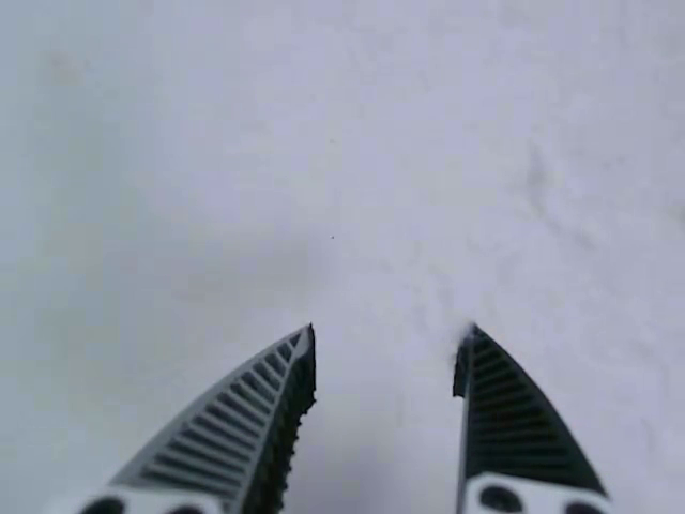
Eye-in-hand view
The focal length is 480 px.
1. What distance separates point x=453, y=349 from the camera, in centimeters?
Roughly 20.5 cm from the viewpoint.
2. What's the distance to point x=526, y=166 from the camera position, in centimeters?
It's about 18.2 cm away.
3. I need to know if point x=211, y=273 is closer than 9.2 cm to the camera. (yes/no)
No
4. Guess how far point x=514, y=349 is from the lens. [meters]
I'd say 0.198 m.
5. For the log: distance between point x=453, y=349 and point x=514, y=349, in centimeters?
About 2.4 cm apart.
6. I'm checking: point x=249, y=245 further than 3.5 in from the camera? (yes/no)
Yes
